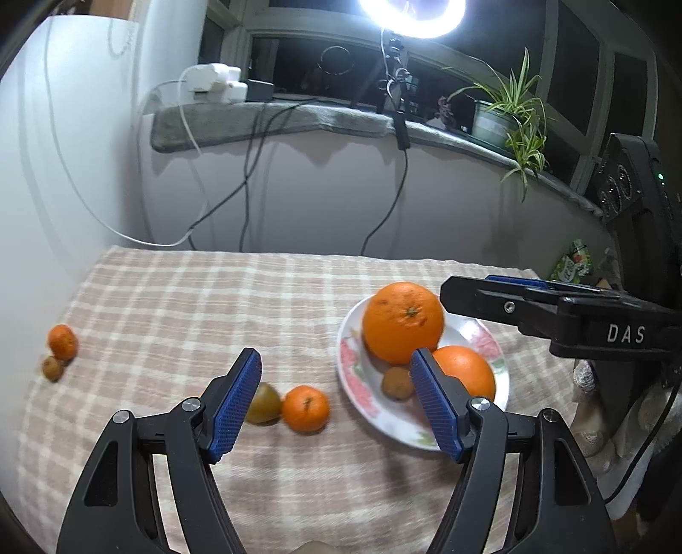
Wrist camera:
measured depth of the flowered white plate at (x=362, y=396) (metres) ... 0.191
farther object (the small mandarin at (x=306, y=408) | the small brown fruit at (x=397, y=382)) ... small brown fruit
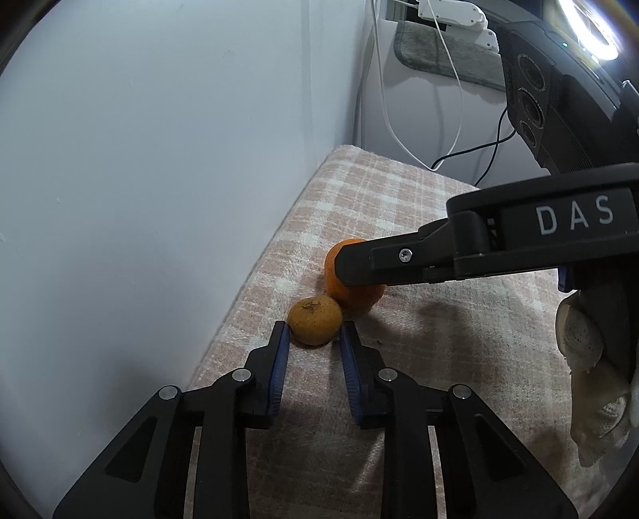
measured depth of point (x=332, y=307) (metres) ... 0.119
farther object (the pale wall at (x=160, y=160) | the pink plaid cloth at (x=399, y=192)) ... pink plaid cloth
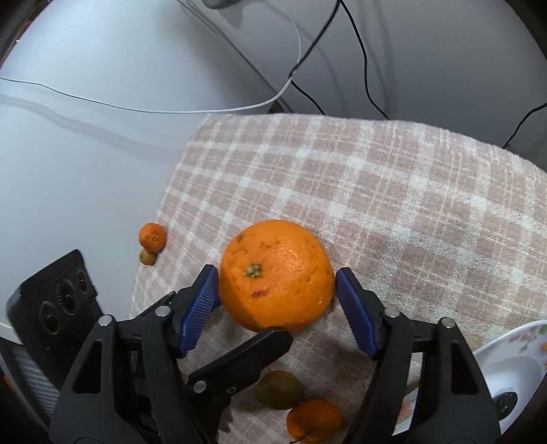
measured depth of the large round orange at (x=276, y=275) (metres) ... 0.103
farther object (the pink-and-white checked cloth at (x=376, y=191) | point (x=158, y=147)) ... point (x=158, y=147)
